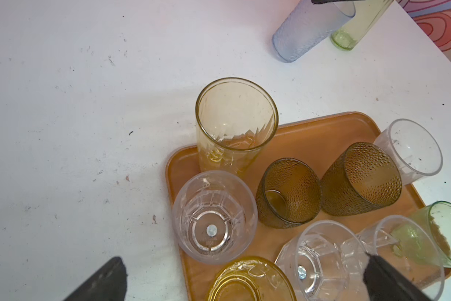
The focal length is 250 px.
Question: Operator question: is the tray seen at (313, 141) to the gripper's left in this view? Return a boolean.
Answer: False

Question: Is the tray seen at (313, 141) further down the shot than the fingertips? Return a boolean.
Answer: False

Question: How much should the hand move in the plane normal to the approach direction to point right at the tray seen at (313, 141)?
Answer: Right 4.8in and down 4.6in

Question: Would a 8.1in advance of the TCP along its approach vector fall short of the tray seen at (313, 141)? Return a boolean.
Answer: True

